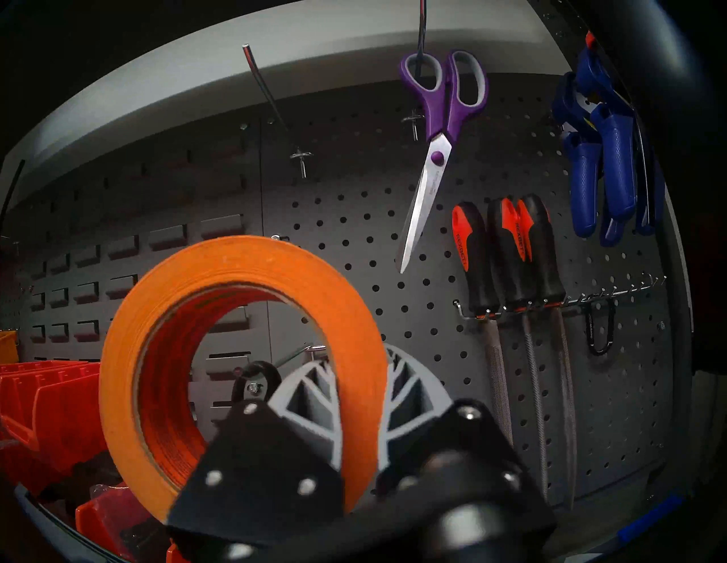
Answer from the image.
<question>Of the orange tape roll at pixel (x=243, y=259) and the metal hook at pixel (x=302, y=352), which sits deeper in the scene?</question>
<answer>The metal hook</answer>
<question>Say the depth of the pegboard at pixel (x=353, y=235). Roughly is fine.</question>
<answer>11 in</answer>
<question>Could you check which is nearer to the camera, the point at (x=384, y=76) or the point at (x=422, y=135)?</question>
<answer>The point at (x=422, y=135)</answer>
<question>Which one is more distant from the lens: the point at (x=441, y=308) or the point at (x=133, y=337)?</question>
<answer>The point at (x=441, y=308)</answer>
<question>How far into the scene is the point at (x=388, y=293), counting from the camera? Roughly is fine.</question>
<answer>11 in</answer>
